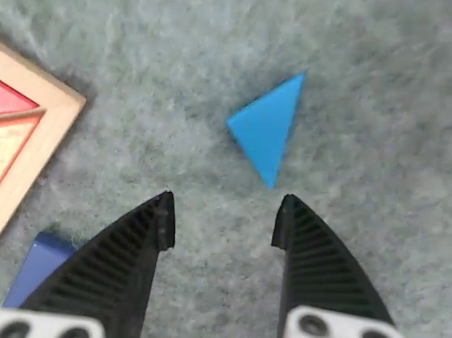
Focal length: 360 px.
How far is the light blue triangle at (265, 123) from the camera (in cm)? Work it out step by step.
True span ≈ 2.3 cm
Opposite edges: (234, 114), (288, 130)
Apparent span = √((288 - 234)² + (130 - 114)²) = 56 px
Depth = focal length · true span / apparent span = 360 · 2.3 / 56 = 14.8 cm
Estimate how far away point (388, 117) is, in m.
0.15
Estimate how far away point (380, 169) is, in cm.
15.9
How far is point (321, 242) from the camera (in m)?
0.10
